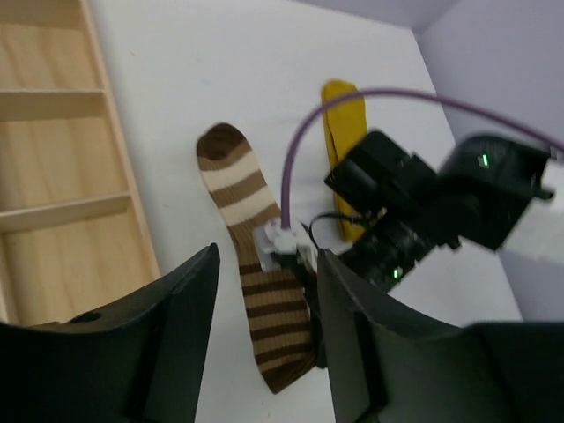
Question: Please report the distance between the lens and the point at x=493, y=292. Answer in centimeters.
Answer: around 63.4 centimeters

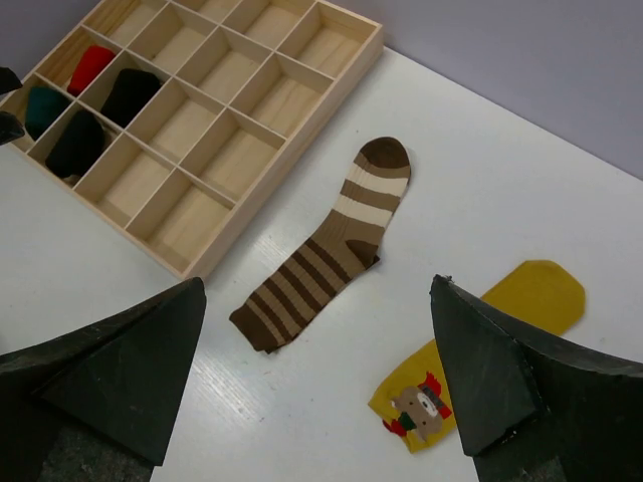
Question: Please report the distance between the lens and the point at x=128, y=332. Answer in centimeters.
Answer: around 9.5 centimeters

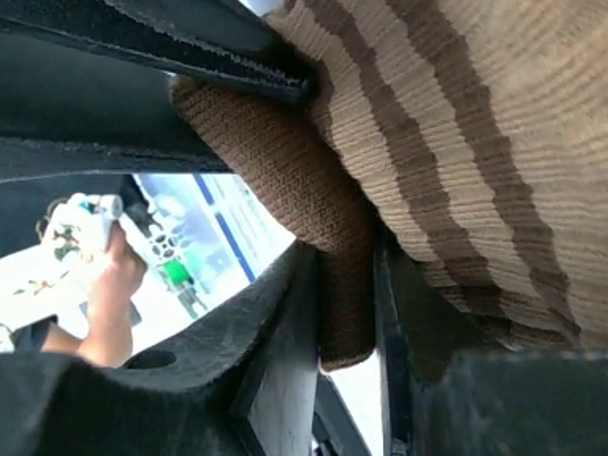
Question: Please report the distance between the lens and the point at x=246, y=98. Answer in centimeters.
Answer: around 12.7 centimeters

